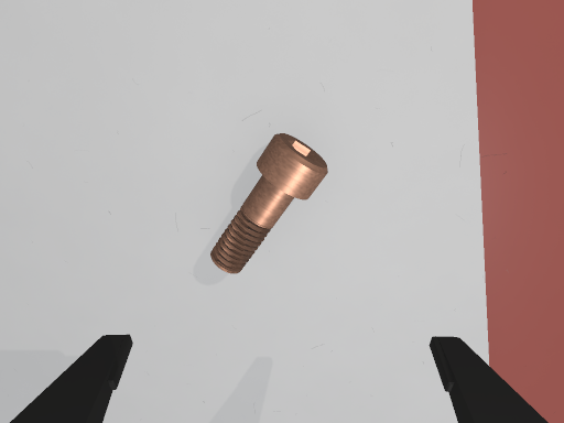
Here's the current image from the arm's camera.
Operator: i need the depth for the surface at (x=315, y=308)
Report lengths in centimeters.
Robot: Roughly 25.3 cm.
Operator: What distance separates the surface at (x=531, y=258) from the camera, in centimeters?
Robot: 23.9 cm.
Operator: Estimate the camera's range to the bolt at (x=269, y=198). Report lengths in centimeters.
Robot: I'd say 19.2 cm.
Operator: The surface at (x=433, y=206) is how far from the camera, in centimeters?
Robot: The surface at (x=433, y=206) sits about 22.1 cm away.
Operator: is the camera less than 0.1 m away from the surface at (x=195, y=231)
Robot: No
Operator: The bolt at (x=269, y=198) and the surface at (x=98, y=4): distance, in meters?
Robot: Best guess: 0.114 m.
